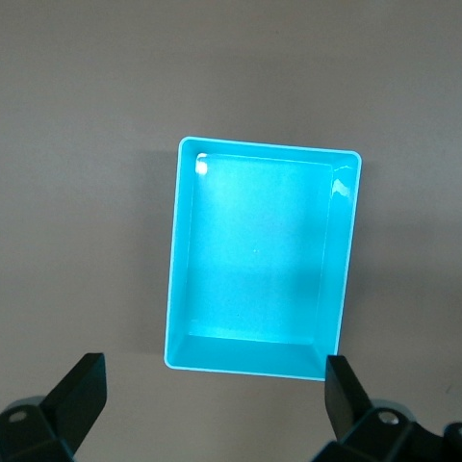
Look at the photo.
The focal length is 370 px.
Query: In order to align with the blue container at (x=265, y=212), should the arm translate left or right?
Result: right
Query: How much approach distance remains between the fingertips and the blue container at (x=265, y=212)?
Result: 440 mm
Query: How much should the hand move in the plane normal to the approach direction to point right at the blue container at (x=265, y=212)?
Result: 52 mm to the right, 60 mm up
